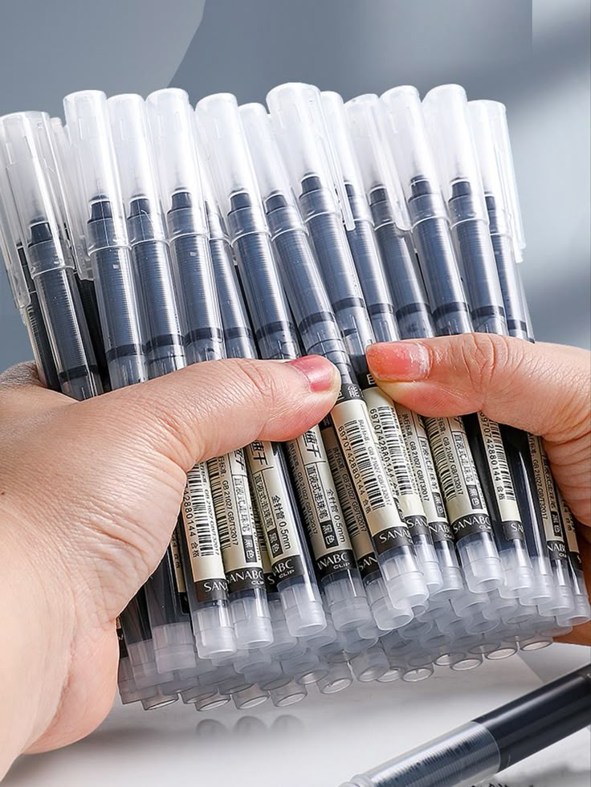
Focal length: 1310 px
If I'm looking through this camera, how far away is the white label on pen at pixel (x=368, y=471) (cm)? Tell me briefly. I'd say 27.4 cm.
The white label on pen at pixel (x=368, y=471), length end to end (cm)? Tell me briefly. around 3.5 cm
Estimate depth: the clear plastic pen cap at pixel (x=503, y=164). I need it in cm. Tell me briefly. 32.5 cm from the camera.
